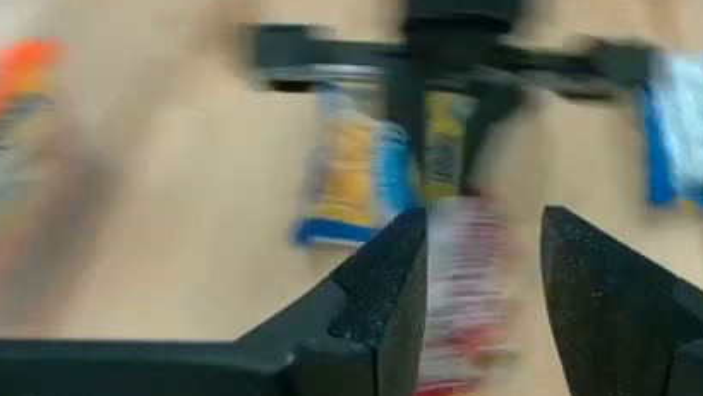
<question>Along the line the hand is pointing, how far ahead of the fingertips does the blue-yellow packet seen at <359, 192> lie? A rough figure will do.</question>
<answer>20 centimeters</answer>
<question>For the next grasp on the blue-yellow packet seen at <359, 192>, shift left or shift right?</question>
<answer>Left</answer>
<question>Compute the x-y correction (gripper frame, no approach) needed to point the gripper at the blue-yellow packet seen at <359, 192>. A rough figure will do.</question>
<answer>Left 5 centimeters and down 9 centimeters</answer>
